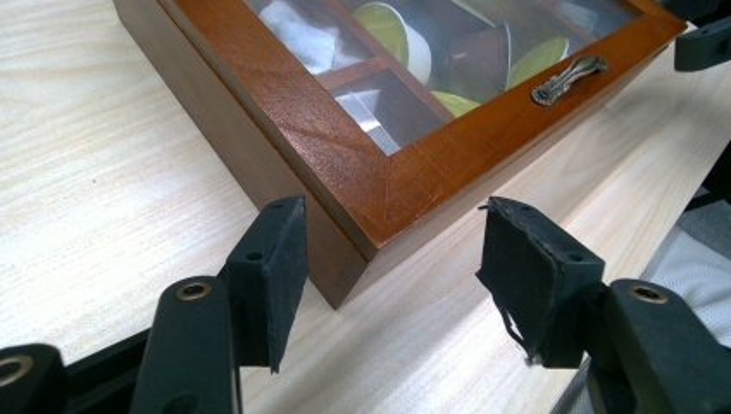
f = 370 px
- the spot at (447, 18) or the spot at (468, 344) nearer to camera
Answer in a sentence.
- The spot at (447, 18) and the spot at (468, 344) differ in depth, and the closer of them is the spot at (468, 344).
- What's the range from the camera to the spot at (162, 64) (cm)? Roughly is fine. Answer in a sentence.
- Along the camera's viewing axis, the spot at (162, 64) is 17 cm out.
- Given the spot at (181, 104) and the spot at (335, 361), return the one closer to the camera. Answer in a sentence.
- Comparing the spot at (181, 104) and the spot at (335, 361), the smaller distance from the camera belongs to the spot at (335, 361).
- Range to the spot at (468, 154) (cm)? Roughly is fine. Answer in a sentence.
- By my estimate, the spot at (468, 154) is 13 cm from the camera.
- What's the length of the vector from the spot at (335, 361) to the spot at (181, 104) (cm)? Roughly is fine. Answer in a sentence.
- The estimated distance from the spot at (181, 104) to the spot at (335, 361) is 14 cm.
- Can you tell how far the spot at (514, 133) is from the camera (cm)? Roughly is fine. Answer in a sentence.
- The image puts the spot at (514, 133) at a depth of 14 cm.
